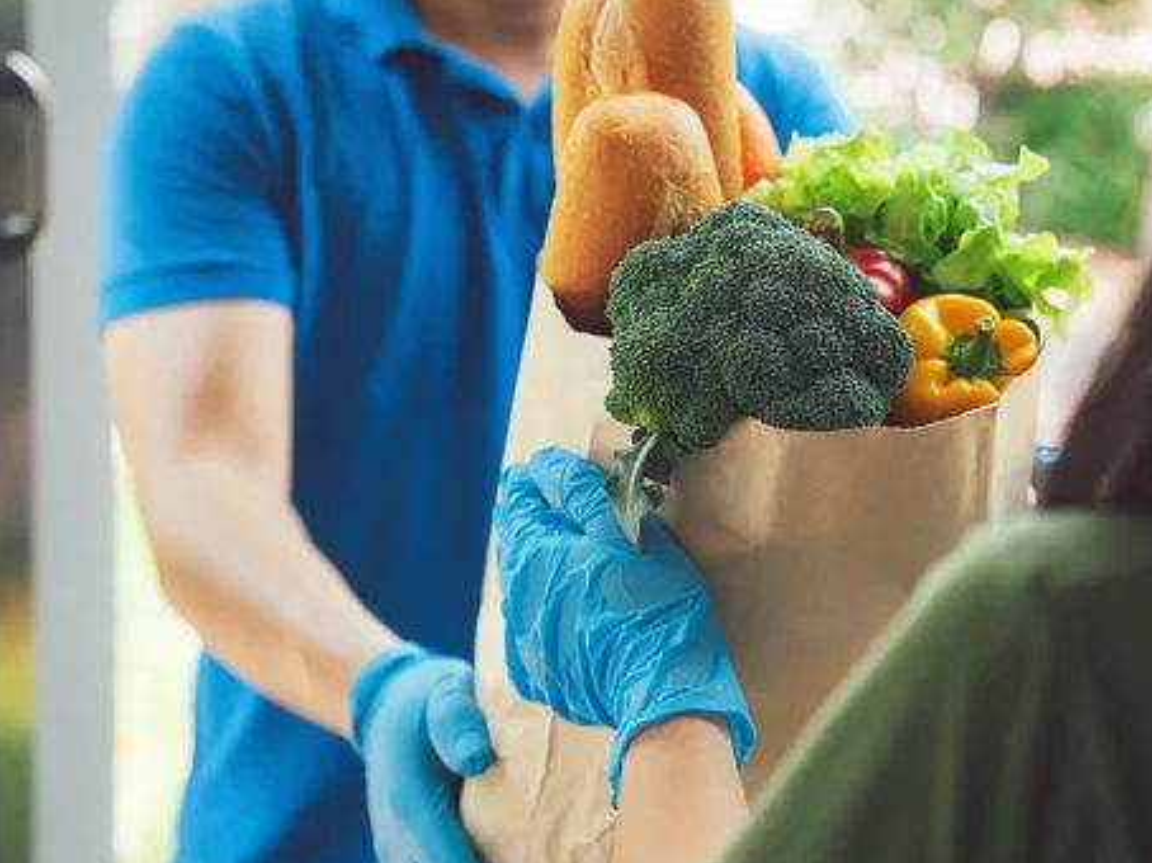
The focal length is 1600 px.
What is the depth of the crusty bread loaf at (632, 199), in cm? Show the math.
Edge pixels: (693, 111), (543, 280)
Actual span: about 13.1 cm
Span in the image = sqrt((693 - 543)^2 + (280 - 111)^2) = 226 px
Depth = focal length * actual span / span in the image = 1600 * 13.1 / 226 = 92.7 cm
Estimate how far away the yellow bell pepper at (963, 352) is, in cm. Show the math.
Edge pixels: (887, 423), (1035, 328)
Actual span: about 9.8 cm
Span in the image = sqrt((1035 - 887)^2 + (423 - 328)^2) = 176 px
Depth = focal length * actual span / span in the image = 1600 * 9.8 / 176 = 89.1 cm
